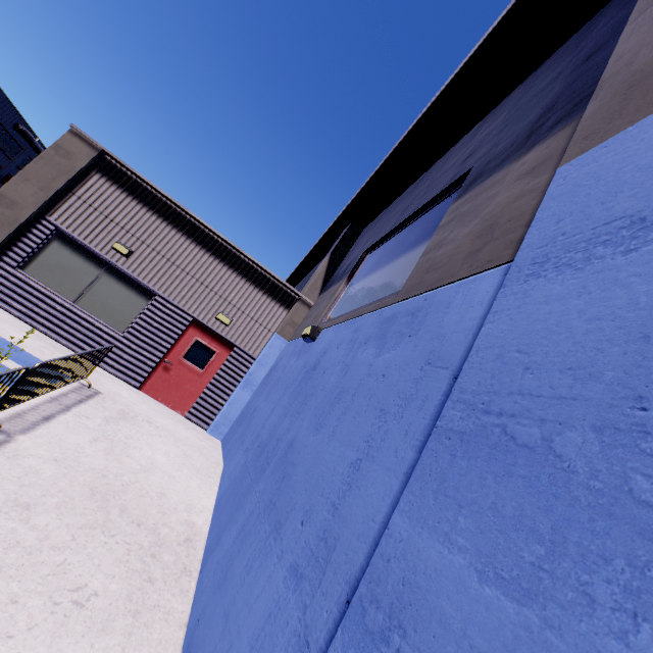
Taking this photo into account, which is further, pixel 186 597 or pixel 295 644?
pixel 186 597

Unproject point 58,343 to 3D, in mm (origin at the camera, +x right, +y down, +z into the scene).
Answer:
(-7082, 445, 8633)

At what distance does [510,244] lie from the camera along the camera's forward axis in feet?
9.16

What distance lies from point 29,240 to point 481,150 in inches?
434

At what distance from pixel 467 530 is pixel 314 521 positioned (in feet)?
6.71

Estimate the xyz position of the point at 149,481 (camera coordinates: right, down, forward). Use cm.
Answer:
(-282, 246, 520)

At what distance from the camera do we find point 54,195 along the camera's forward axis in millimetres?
8875

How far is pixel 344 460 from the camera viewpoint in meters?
2.91

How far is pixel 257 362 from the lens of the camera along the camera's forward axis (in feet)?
33.0

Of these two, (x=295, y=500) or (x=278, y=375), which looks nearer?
(x=295, y=500)

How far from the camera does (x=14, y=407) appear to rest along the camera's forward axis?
478 cm

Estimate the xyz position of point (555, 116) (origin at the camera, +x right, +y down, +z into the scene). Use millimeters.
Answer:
(2561, -2344, 3650)

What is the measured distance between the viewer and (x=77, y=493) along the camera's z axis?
4.16 metres

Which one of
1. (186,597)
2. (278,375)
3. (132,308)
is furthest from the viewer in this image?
(132,308)

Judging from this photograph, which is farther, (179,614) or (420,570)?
(179,614)

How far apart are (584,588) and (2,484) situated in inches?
207

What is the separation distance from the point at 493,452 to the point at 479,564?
0.33m

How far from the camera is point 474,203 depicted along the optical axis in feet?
13.4

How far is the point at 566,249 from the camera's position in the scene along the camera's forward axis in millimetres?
1390

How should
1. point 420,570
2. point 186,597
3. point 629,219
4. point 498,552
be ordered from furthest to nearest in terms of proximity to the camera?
point 186,597, point 629,219, point 420,570, point 498,552

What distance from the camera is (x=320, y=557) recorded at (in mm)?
2344

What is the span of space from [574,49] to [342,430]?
236 inches

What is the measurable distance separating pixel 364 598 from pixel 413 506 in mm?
352
